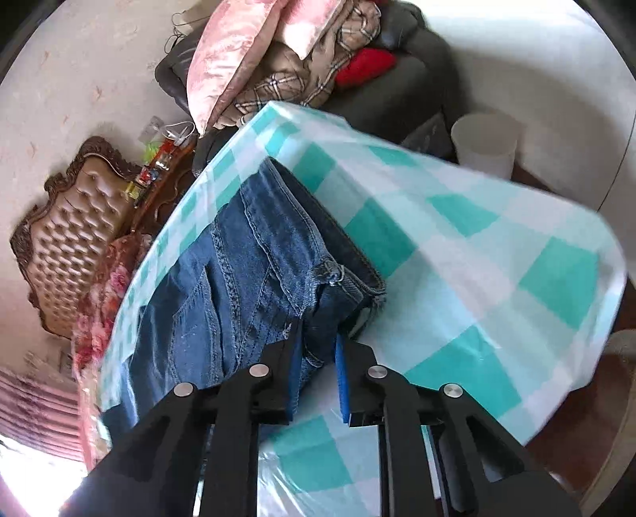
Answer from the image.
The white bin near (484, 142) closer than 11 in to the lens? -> No.
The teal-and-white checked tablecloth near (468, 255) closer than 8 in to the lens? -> Yes.
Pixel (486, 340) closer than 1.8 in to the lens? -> No.
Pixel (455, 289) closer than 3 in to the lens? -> No.
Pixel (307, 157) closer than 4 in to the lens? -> No.
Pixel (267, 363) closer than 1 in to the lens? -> No.
